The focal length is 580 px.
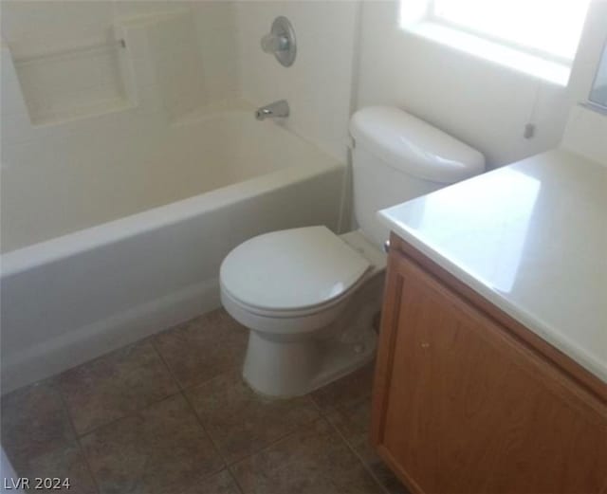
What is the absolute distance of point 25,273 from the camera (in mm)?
1638

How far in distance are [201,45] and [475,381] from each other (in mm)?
1855

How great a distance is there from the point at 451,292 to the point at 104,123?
1.70 meters

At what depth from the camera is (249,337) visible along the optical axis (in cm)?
185

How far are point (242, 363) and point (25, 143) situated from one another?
1.13 meters

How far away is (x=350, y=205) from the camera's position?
2.17 meters

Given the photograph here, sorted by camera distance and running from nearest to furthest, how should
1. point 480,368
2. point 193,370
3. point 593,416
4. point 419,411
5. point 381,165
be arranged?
point 593,416 → point 480,368 → point 419,411 → point 381,165 → point 193,370

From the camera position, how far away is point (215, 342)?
78.9 inches

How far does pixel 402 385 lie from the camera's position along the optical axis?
129 centimetres

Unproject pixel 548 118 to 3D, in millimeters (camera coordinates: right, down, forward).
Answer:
(575, -303, 1362)

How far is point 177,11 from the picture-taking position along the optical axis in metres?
2.27

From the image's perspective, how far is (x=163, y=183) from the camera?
2.49m

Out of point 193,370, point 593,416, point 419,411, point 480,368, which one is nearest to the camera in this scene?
point 593,416

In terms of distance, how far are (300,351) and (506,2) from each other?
1.12 metres

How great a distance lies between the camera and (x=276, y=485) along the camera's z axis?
1.57 metres

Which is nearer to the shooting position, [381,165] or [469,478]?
[469,478]

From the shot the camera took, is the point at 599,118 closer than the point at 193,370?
Yes

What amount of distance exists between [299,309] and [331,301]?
9cm

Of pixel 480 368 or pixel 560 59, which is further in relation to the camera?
pixel 560 59

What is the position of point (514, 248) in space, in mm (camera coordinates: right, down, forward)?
(366, 3, 1007)

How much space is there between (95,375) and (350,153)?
1.12m

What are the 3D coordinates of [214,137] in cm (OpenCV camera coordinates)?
(-38, -47, 250)

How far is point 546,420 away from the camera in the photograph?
96 cm
